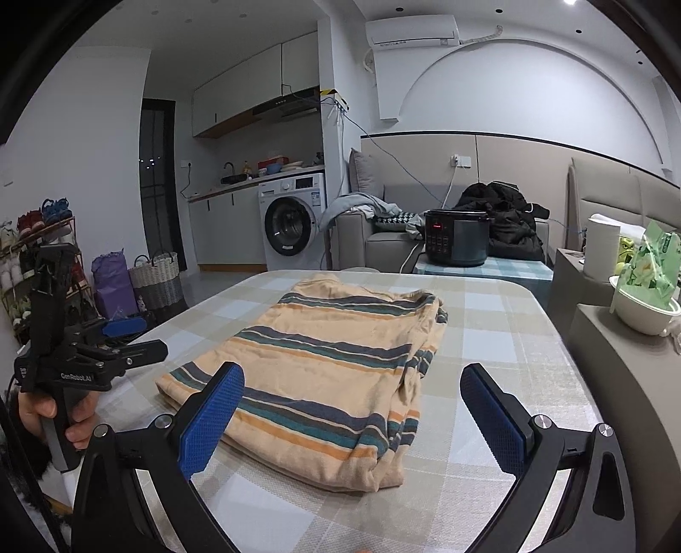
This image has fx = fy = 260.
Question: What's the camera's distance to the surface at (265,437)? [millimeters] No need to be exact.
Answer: 188 millimeters

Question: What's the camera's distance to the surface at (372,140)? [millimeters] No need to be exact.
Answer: 2453 millimeters

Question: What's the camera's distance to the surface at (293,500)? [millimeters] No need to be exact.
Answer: 133 millimeters

